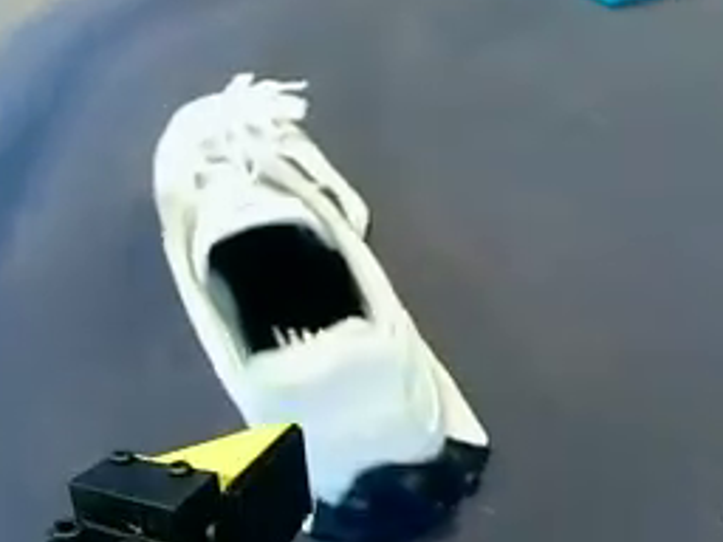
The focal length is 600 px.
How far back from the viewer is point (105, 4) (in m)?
0.695

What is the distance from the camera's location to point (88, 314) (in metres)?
0.364

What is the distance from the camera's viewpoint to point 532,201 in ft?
1.077

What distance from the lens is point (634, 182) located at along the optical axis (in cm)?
31.7

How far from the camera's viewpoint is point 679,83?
0.356 meters

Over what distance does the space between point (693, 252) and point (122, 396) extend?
32.8 cm

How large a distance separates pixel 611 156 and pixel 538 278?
100mm

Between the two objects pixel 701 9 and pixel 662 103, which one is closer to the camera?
pixel 662 103

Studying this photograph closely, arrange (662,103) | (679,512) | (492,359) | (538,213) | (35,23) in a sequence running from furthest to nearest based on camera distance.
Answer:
1. (35,23)
2. (662,103)
3. (538,213)
4. (492,359)
5. (679,512)

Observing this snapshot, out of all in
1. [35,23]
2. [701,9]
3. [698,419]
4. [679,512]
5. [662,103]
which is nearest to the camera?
[679,512]

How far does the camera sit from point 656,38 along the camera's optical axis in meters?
0.390

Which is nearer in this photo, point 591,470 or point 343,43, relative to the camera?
point 591,470

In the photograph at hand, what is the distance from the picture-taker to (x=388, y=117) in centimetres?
40.2

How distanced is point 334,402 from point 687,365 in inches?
6.93

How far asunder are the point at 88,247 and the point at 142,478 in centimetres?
35.8

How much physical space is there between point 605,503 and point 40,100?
0.643 m

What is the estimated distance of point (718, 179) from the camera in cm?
30.1

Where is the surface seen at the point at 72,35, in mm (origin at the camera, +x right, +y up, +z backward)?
(-393, 281, -664)

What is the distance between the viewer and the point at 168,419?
0.306 metres

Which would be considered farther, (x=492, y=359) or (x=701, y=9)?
(x=701, y=9)

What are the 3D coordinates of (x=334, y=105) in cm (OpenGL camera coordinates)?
(-2.3, 11.9, -42.6)

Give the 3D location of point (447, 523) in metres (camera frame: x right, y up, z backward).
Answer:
(0.032, -0.109, -0.239)

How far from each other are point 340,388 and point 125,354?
0.218 meters
